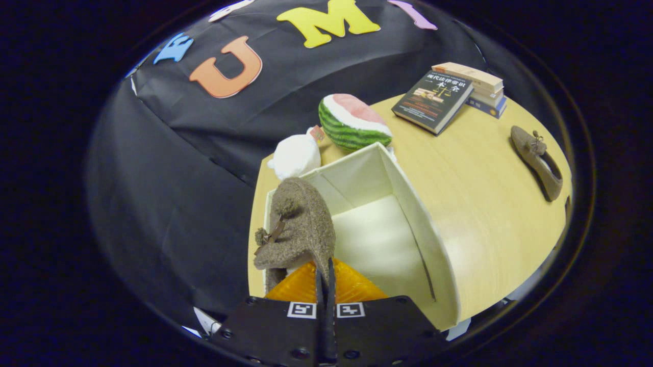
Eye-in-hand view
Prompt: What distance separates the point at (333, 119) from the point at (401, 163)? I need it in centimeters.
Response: roughly 20.0 cm

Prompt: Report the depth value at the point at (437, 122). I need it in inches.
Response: Close to 12.4 in.

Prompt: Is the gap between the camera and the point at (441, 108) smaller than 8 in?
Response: Nope

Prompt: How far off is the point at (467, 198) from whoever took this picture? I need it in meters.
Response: Approximately 0.229 m.

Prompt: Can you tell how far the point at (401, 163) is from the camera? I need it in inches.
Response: Its depth is about 14.2 in.

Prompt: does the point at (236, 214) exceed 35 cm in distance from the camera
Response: Yep

